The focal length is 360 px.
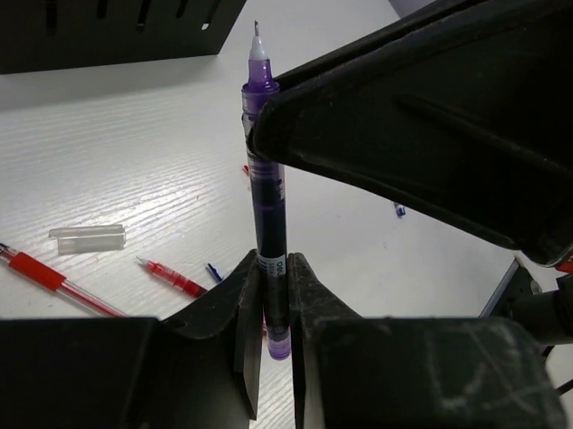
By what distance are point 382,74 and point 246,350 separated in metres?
0.07

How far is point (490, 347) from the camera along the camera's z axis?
3.2 cm

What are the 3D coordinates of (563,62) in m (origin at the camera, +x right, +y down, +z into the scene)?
(0.060, -0.033, 0.075)

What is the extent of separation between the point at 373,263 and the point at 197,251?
0.19 metres

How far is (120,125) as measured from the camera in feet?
0.92

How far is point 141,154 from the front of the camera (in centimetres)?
27.9

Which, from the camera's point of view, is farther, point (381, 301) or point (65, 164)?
point (381, 301)

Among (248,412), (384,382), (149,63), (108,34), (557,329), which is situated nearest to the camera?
(384,382)

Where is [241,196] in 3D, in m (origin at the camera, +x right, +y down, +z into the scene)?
(-0.039, -0.015, 0.313)

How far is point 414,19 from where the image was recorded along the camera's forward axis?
86 mm

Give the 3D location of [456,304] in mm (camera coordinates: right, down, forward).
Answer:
(200, 106, 411)

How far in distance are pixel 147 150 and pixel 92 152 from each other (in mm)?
39

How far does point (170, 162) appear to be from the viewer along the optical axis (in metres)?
0.29

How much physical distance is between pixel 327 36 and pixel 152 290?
0.41 meters

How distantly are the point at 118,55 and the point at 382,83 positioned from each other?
28.1 centimetres

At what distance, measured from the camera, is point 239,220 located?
0.992 feet

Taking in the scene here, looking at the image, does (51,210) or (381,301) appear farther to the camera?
(381,301)

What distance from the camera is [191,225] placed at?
0.28 m

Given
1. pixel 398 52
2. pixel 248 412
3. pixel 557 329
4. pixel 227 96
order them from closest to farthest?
pixel 398 52 < pixel 248 412 < pixel 227 96 < pixel 557 329

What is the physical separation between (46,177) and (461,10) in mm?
255

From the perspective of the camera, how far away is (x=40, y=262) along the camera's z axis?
0.693 ft

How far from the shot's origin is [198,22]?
11.98 inches
